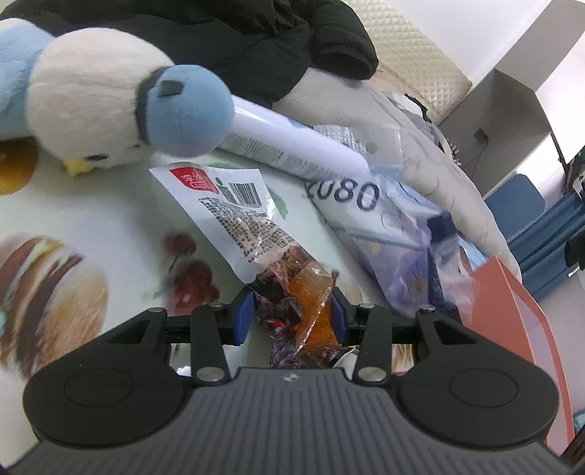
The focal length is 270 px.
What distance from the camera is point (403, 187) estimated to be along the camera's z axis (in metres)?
0.28

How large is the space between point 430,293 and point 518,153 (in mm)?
1851

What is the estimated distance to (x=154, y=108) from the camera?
0.13m

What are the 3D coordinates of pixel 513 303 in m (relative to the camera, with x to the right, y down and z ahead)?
(0.232, 0.077, 0.209)

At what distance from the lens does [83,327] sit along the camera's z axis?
11.4 centimetres

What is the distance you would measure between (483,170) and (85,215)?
6.951ft

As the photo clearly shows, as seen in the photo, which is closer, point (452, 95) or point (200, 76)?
point (200, 76)

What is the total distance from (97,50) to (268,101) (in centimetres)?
28.7

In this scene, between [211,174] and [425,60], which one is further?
[425,60]

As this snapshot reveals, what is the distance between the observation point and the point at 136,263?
159mm

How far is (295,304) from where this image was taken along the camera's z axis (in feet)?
0.46

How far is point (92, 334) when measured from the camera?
4.55 inches

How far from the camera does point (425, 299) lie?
23.8 centimetres

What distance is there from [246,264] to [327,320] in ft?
0.17

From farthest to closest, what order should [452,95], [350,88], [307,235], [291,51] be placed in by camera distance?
[452,95], [350,88], [291,51], [307,235]

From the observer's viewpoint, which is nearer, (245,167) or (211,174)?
(211,174)

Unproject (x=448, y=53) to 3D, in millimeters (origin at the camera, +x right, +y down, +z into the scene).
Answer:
(1035, -1164, 1304)

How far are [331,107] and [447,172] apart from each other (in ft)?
1.42

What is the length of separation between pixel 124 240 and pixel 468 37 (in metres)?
2.09

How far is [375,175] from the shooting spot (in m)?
0.29

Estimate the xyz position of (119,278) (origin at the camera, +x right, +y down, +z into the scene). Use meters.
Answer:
(-0.109, 0.031, 0.146)

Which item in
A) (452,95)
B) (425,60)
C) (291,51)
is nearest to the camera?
(291,51)

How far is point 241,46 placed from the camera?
31.8cm
